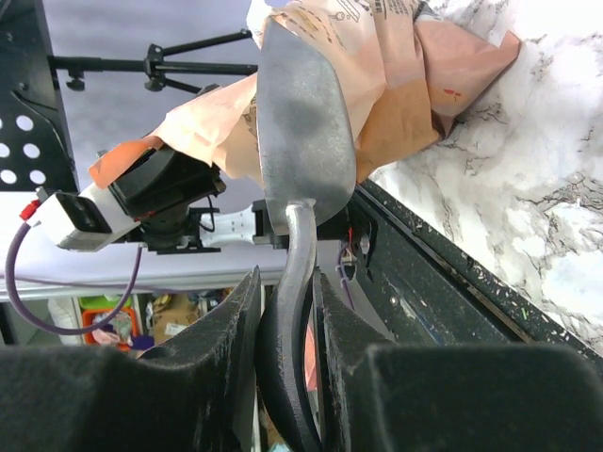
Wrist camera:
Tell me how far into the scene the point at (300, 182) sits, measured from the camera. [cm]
15.5 centimeters
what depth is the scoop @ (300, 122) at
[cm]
15.2 centimeters
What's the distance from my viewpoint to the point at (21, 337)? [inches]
104.4 inches
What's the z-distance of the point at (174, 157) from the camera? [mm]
320 millimeters
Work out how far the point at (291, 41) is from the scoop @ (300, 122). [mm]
37 millimeters
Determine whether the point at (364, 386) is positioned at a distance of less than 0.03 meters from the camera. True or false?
false
